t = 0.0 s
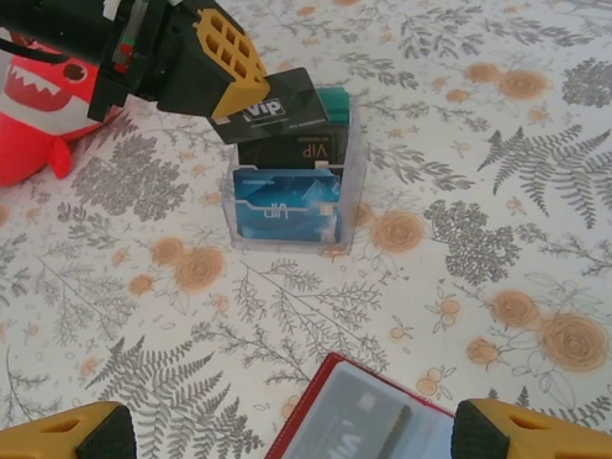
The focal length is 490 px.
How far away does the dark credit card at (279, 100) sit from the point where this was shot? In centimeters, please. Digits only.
33.6
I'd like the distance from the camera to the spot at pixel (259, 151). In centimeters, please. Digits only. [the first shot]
41.1
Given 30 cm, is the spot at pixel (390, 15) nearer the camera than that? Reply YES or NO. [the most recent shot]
NO
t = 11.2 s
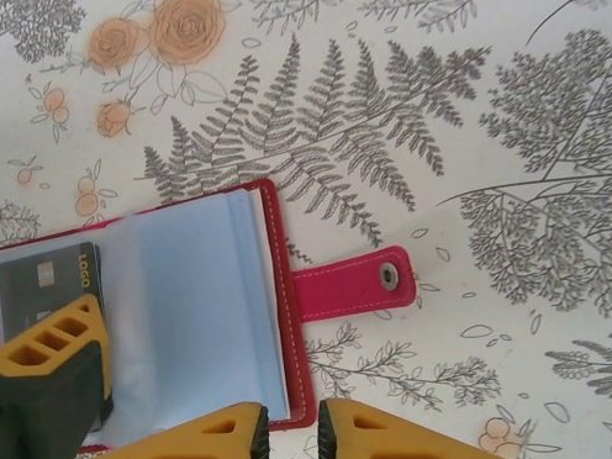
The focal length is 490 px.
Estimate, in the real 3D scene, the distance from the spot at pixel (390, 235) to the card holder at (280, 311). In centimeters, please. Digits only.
5.5
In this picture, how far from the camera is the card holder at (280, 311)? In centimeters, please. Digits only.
20.2
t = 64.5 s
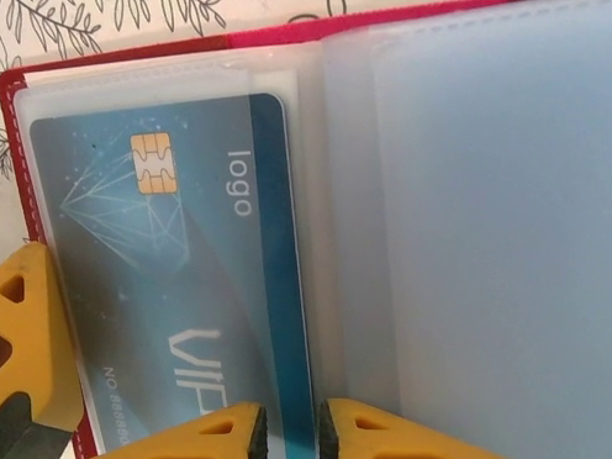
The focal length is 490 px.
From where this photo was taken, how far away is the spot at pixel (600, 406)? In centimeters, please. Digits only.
8.0
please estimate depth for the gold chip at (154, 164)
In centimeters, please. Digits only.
8.9
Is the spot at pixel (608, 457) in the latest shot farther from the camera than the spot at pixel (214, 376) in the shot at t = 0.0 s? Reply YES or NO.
NO
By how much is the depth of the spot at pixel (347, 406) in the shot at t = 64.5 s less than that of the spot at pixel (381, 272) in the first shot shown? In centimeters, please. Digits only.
29.6
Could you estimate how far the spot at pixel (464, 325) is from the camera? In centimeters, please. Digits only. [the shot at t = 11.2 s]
18.7
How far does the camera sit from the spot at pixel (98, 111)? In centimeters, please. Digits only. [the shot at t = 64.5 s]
9.1
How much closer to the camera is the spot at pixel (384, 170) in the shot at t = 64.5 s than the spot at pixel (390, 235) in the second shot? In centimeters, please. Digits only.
11.7
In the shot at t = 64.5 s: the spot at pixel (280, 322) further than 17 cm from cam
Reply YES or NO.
NO
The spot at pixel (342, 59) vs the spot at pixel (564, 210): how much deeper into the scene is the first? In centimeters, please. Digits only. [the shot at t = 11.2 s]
3.0
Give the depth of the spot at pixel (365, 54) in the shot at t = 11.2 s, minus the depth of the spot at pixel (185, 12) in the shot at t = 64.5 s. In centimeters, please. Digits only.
12.2
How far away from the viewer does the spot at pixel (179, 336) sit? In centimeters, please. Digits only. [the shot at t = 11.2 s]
20.6
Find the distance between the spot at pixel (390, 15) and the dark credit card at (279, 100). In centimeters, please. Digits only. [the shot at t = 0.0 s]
30.5
